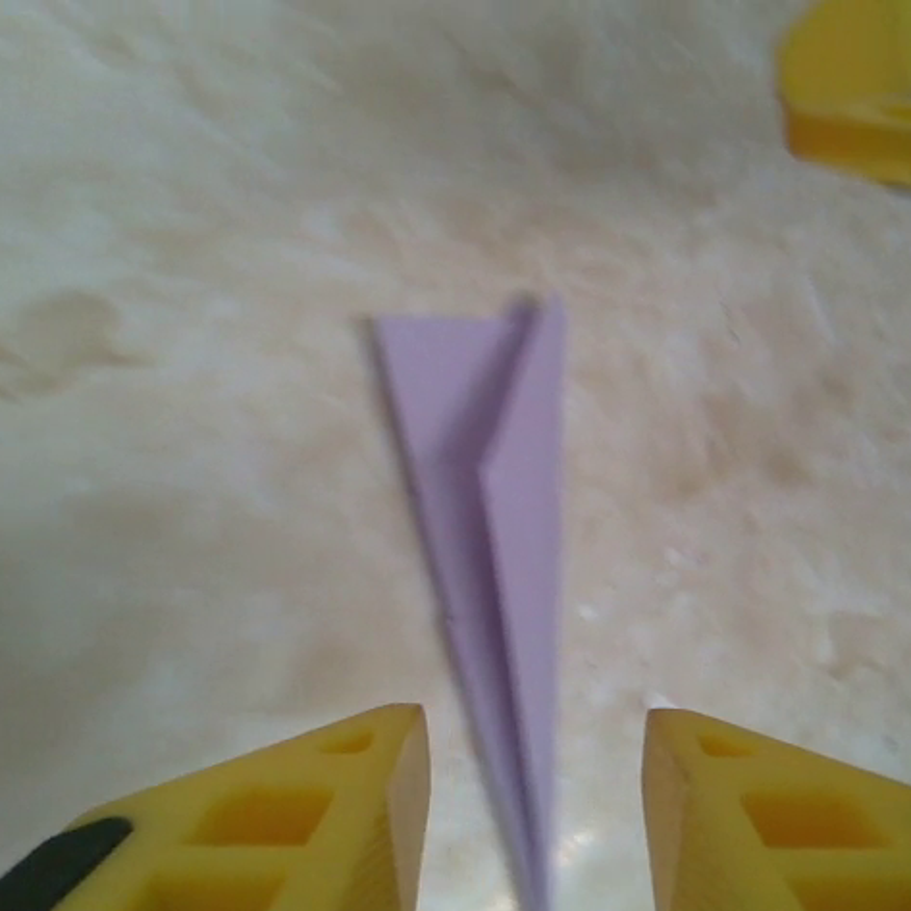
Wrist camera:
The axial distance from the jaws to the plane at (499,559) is 0.130 meters.
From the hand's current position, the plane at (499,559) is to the left.
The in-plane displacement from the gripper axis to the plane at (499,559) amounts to 0.011 meters to the left and 0.057 meters down.
